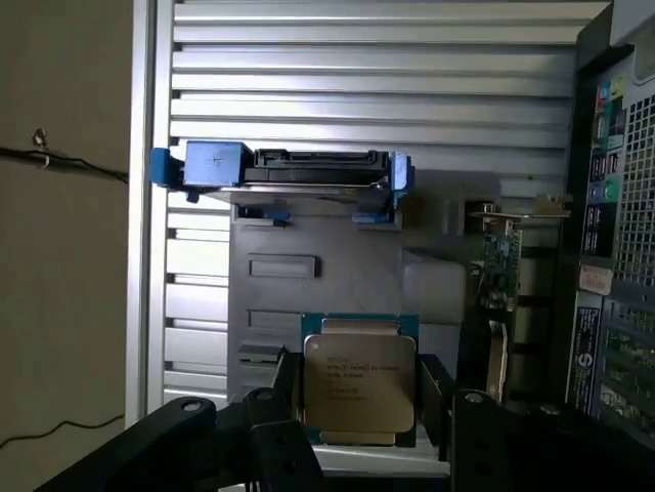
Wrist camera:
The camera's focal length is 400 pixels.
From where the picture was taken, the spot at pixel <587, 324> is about 0.294 meters away.
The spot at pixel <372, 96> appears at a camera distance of 0.322 meters.
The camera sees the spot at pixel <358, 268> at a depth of 0.323 meters.
